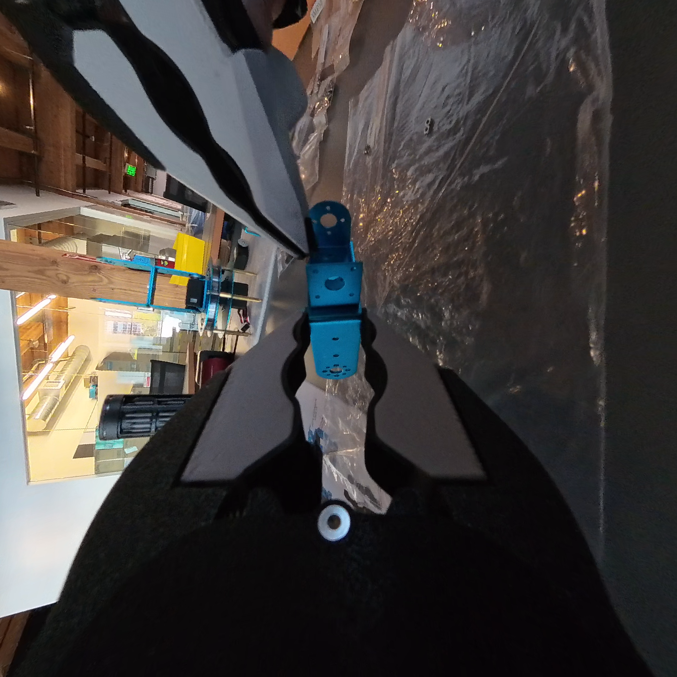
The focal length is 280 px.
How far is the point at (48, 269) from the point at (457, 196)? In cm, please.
It comes to 285.3 cm.
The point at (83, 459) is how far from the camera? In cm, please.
It's about 430.6 cm away.
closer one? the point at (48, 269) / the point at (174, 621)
The point at (174, 621) is closer to the camera.
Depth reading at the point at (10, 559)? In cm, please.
I'd say 416.5 cm.
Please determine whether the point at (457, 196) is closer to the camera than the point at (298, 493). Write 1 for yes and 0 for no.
1
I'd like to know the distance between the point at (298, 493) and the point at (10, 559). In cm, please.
693.7 cm or so.
